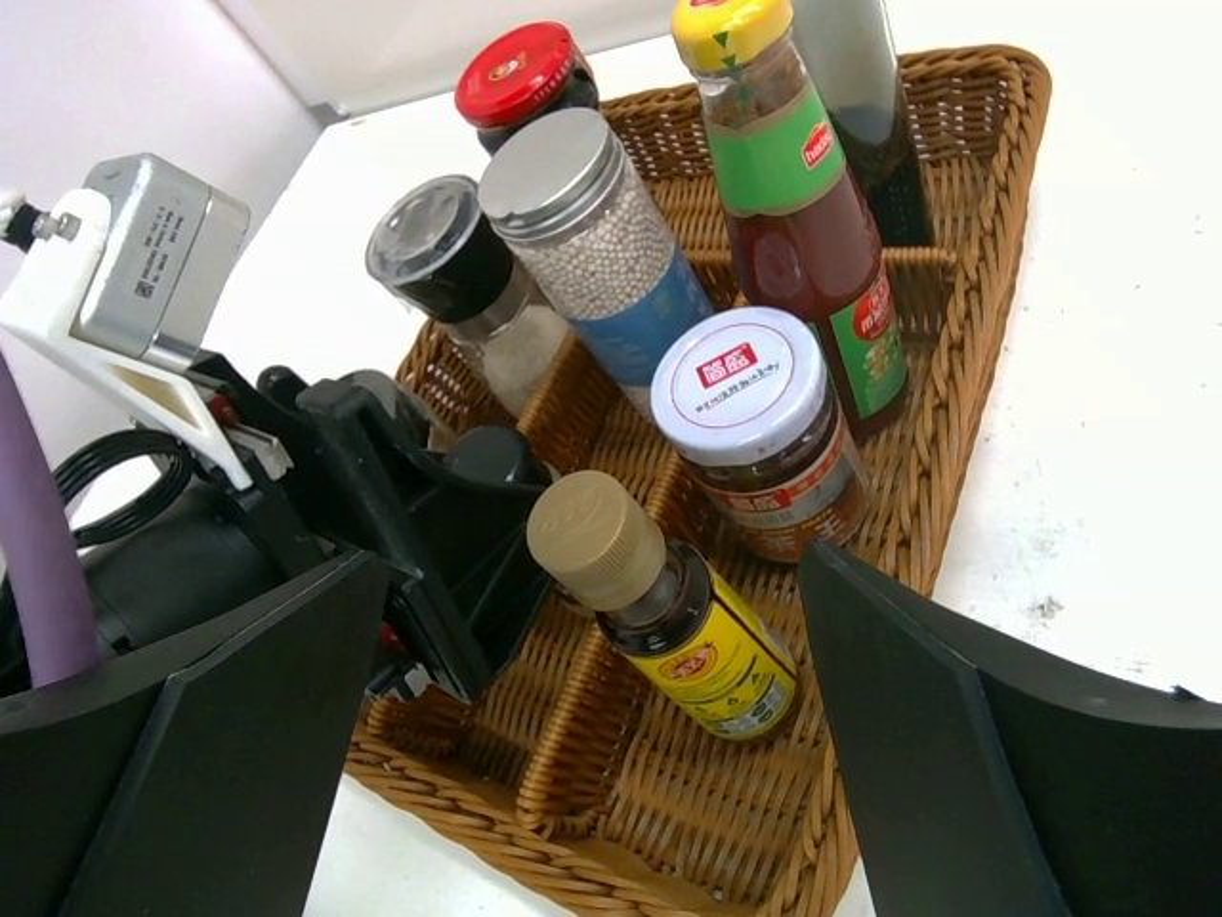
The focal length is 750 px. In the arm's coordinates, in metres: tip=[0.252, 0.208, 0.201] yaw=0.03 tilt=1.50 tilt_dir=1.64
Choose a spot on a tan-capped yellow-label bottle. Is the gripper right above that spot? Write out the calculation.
Tan-capped yellow-label bottle: pixel (659, 602)
Where the gripper would land: (814, 761)
Offset right in the image ≈ -0.010 m
Offset up in the image ≈ 0.016 m
Image right, in the arm's axes = (cos(yaw), sin(yaw)) = (cos(0.03), sin(0.03)) = (1.000, 0.030)
Image up, in the arm's axes = (-sin(yaw), cos(yaw)) = (-0.030, 1.000)
Move = offset right * image right + offset up * image up = -0.010 * (1.000, 0.030) + 0.016 * (-0.030, 1.000) = (-0.010, 0.016) m
New position = tip + move = (0.252, 0.208) + (-0.010, 0.016) = (0.242, 0.224) m
Length of the move = sqrt((-0.010)^2 + 0.016^2) = 0.019 m
Lined up (within 0.02 m)? 0.019 < 0.02, so yes
